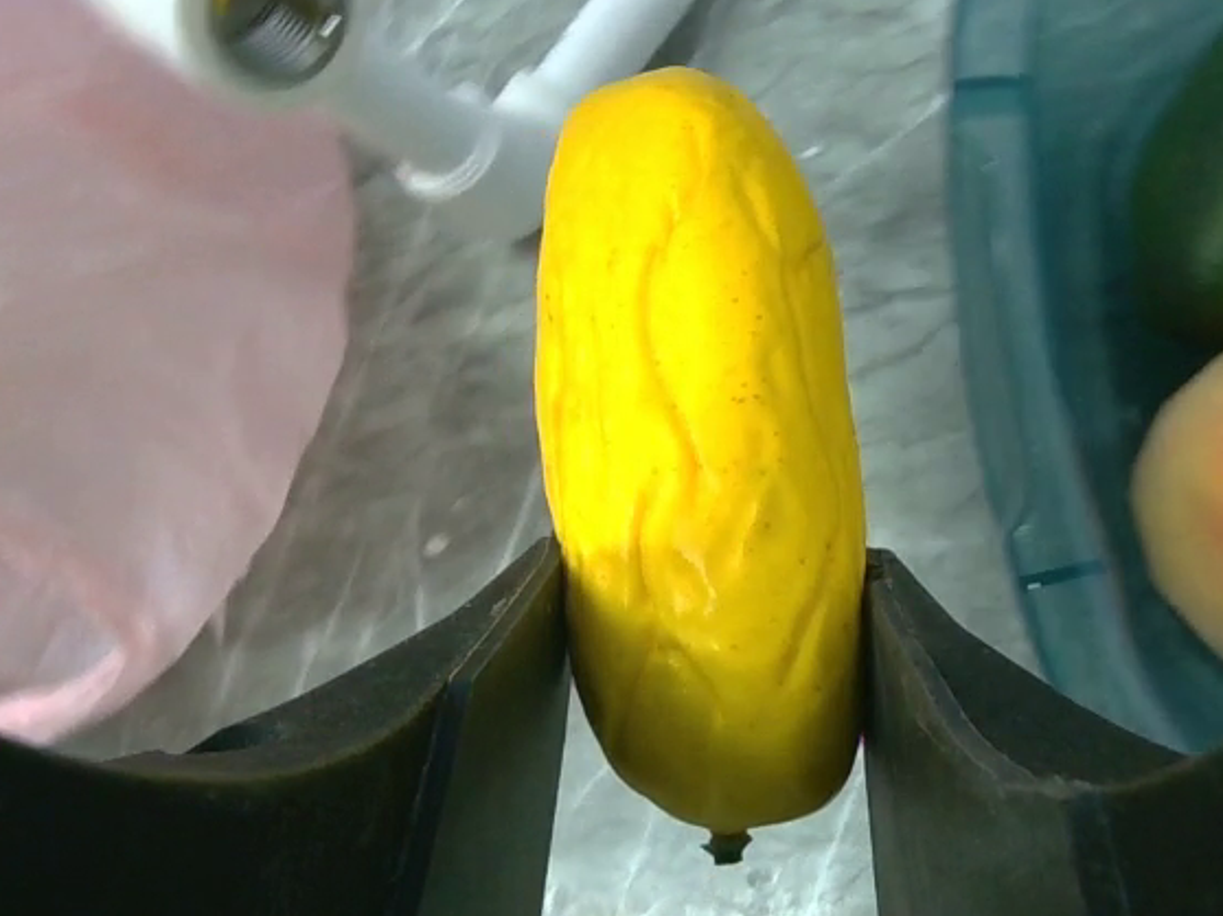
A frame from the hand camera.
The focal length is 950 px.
Locate a yellow mango and estimate the distance from the camera (inches). column 698, row 367, 5.0 inches
